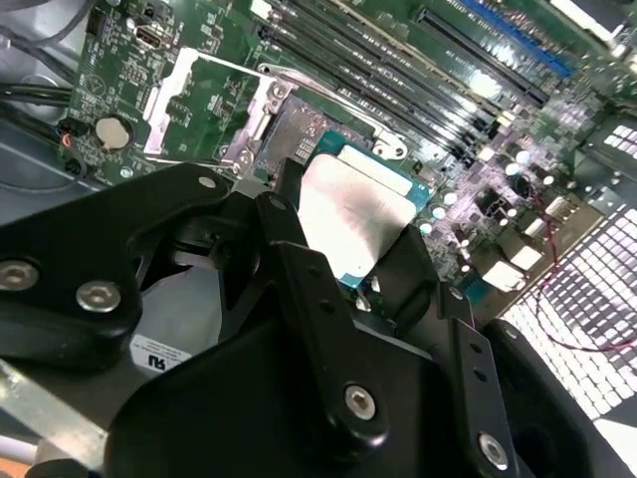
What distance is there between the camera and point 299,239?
0.10 metres

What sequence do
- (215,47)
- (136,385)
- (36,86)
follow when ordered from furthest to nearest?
1. (36,86)
2. (215,47)
3. (136,385)

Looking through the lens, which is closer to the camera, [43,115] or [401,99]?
[401,99]

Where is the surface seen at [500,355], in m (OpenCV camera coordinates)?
(0.050, 0.033, 0.107)

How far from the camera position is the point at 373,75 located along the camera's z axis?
8.84 inches

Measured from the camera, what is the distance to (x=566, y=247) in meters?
0.24

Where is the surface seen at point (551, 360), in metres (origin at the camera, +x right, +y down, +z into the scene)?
(0.131, 0.070, 0.218)

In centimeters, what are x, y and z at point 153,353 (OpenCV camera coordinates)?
(-7.8, 5.6, 18.6)

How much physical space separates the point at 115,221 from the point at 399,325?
3.54 inches

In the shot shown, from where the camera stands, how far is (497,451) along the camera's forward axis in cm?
6.8

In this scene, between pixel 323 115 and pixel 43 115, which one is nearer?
pixel 323 115

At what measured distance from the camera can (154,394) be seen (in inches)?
2.34

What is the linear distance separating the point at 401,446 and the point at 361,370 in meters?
0.01

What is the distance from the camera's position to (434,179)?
25.7 centimetres

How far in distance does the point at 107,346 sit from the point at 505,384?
0.09 metres

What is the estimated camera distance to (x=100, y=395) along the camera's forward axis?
0.198ft

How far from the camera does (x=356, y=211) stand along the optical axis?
0.483ft

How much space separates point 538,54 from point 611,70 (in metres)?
0.06

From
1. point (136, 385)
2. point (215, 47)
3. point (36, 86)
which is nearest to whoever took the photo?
point (136, 385)

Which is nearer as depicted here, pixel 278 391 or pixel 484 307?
pixel 278 391

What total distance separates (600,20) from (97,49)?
0.807 ft

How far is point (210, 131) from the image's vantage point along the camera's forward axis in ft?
0.80
